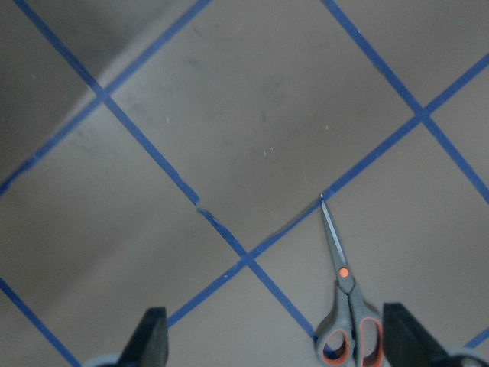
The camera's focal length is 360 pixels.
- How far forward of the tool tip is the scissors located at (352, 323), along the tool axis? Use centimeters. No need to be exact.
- Still 22 cm.
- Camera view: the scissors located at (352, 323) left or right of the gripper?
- Right, I think.
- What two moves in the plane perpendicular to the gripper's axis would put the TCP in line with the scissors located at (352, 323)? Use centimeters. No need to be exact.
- Shift 10 cm to the right and 12 cm down.
